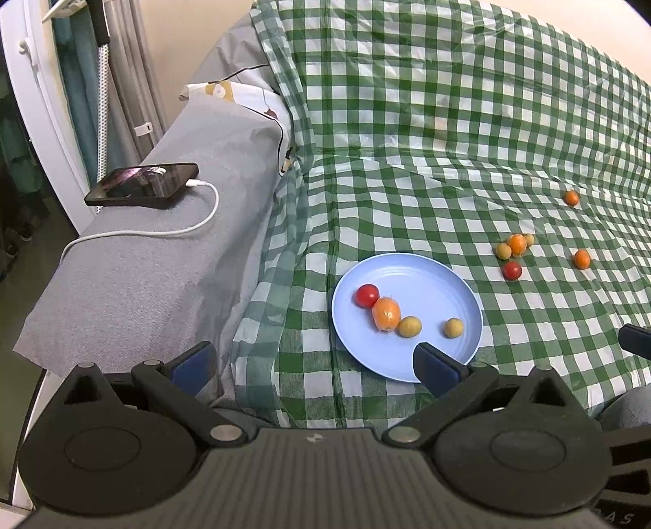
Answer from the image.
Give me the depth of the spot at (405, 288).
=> 40.9 cm.
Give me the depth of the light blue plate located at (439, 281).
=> 40.9 cm.
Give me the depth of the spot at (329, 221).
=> 49.3 cm.
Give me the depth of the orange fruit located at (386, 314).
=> 35.2 cm.
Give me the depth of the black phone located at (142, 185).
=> 30.0 cm.
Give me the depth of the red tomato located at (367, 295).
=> 37.8 cm.
